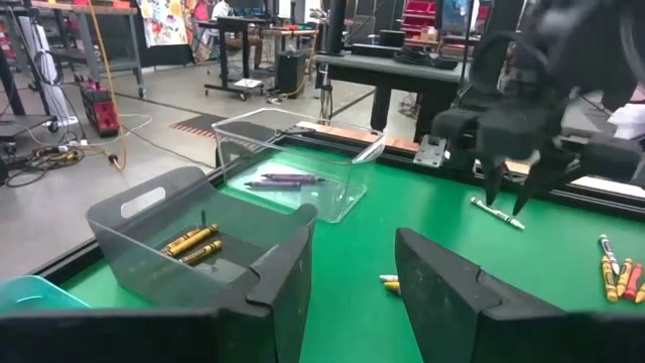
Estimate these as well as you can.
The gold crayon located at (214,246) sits 0.315 meters from the gripper's fingertips.
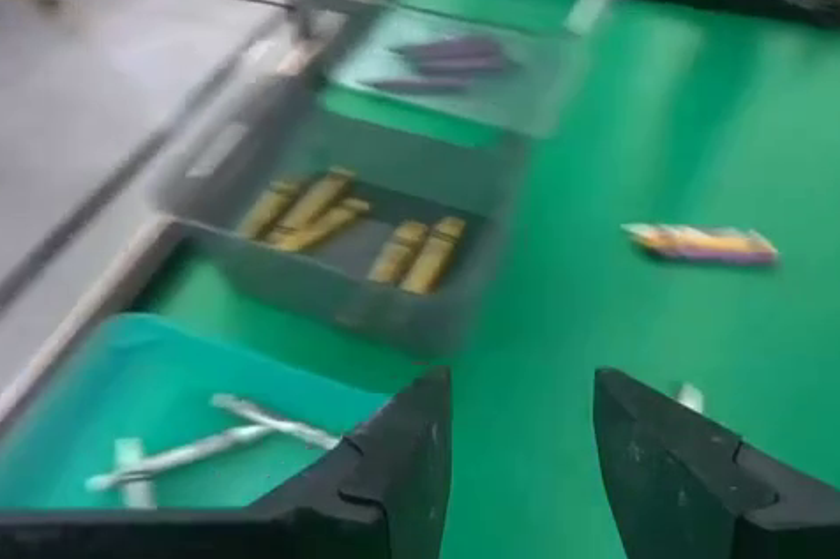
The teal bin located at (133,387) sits 0.299 meters from the gripper's fingertips.
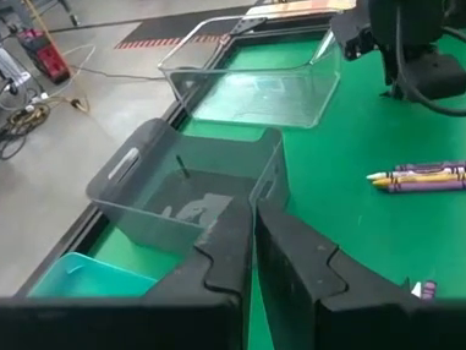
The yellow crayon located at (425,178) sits 0.347 meters from the gripper's fingertips.
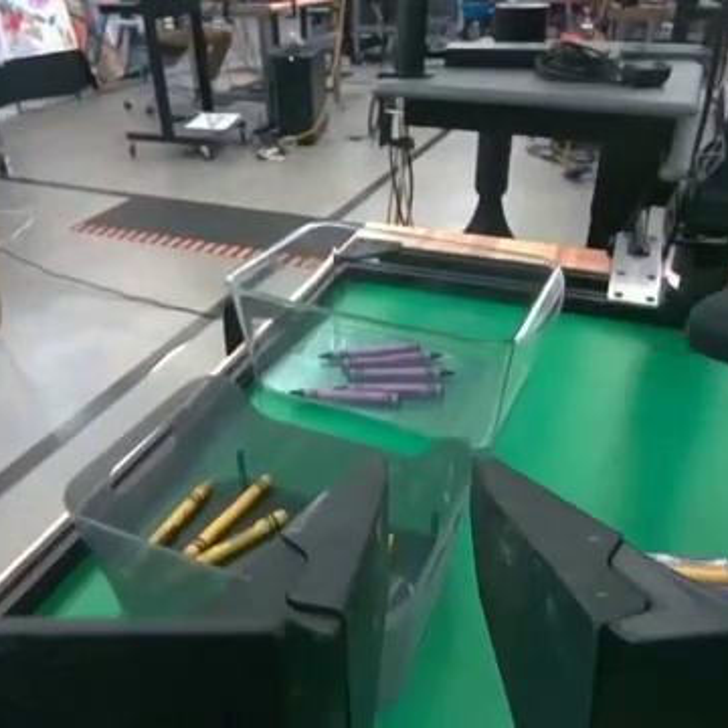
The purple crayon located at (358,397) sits 0.430 meters from the gripper's fingertips.
